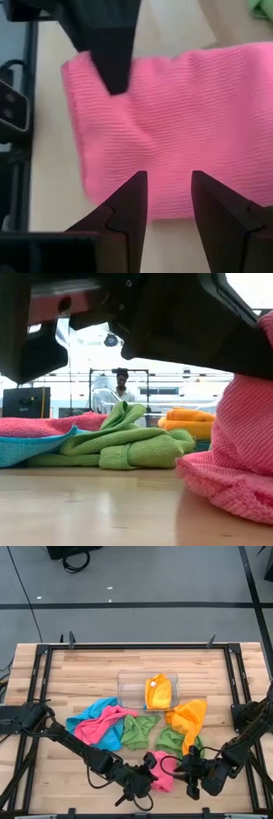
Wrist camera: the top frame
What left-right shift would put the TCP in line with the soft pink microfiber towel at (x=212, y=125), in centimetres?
Right by 2 cm
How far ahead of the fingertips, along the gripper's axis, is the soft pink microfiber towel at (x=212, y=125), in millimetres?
29 mm
